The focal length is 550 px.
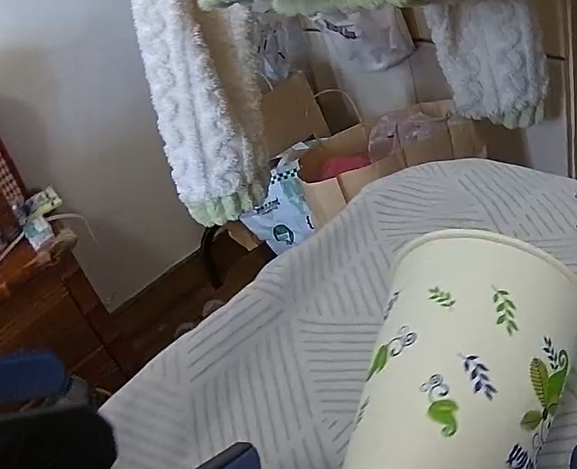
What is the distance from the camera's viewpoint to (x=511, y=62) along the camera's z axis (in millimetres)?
777

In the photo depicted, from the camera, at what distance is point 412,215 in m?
0.29

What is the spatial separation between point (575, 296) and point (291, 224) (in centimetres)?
95.2

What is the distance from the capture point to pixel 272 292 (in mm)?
255

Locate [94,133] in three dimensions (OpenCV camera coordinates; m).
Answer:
(-0.456, -0.241, 1.220)

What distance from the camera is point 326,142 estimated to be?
1025 mm

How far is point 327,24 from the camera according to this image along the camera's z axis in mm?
1106

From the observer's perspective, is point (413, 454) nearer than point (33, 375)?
Yes

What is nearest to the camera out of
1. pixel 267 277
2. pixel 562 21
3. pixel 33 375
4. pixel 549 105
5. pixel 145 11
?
pixel 33 375

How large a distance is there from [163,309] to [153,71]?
79.9cm

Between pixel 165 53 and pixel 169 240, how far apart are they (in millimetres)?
764

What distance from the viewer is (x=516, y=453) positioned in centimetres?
12.7

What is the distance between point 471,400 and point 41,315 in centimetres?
89.2

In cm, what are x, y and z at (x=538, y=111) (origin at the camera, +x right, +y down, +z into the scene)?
(40.6, -21.9, 84.5)

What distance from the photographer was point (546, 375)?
0.14 metres

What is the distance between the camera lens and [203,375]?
22.4 centimetres

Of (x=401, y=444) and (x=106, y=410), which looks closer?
(x=401, y=444)

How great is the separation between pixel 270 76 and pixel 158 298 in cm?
61.9

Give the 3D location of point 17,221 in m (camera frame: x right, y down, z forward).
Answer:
(-0.504, -0.041, 0.935)

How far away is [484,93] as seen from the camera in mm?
825

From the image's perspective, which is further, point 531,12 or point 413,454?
point 531,12

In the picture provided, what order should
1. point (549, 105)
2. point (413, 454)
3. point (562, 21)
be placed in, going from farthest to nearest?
1. point (549, 105)
2. point (562, 21)
3. point (413, 454)

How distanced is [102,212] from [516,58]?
958mm
